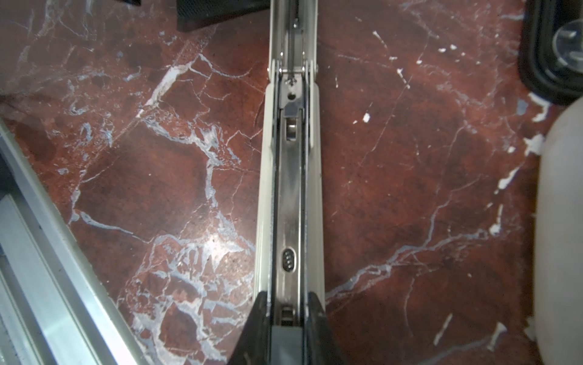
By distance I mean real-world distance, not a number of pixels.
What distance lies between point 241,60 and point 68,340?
0.649ft

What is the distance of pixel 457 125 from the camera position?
0.11 m

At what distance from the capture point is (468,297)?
97 millimetres

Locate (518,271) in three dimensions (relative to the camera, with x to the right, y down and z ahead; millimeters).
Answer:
(109, 38, 95)

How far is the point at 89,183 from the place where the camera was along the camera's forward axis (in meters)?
0.14

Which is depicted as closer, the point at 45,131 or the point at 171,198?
the point at 171,198

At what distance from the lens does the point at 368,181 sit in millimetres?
114

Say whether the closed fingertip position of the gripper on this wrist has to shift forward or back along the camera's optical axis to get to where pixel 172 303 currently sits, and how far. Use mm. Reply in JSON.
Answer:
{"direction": "forward", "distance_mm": 24}

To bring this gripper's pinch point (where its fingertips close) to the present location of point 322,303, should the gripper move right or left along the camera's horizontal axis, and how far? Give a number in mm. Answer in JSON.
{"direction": "right", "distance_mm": 19}

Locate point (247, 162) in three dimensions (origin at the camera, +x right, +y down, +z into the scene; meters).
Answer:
(-0.023, -0.012, 0.128)

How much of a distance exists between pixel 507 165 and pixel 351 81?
3.59 inches

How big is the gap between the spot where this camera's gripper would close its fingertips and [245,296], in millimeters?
28

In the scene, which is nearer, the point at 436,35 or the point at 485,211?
the point at 485,211

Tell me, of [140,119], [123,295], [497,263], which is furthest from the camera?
[140,119]

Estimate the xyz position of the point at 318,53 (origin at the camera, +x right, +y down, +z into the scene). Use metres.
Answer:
(0.023, -0.080, 0.135)

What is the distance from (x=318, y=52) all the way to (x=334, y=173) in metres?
0.08

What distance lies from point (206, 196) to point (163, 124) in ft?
0.20

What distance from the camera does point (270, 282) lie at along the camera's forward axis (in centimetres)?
8.4

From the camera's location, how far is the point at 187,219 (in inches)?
5.00

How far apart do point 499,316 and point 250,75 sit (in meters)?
0.18

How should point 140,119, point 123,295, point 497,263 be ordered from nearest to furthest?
point 497,263 → point 123,295 → point 140,119

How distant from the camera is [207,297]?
0.12m

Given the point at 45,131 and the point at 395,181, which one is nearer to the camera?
the point at 395,181

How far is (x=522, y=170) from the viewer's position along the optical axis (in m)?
0.10

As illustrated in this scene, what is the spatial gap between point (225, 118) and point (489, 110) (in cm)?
15.3

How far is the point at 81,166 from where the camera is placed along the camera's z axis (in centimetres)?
14.9

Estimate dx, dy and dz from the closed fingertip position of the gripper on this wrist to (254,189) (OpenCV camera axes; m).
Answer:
(-0.016, -0.048, 0.030)
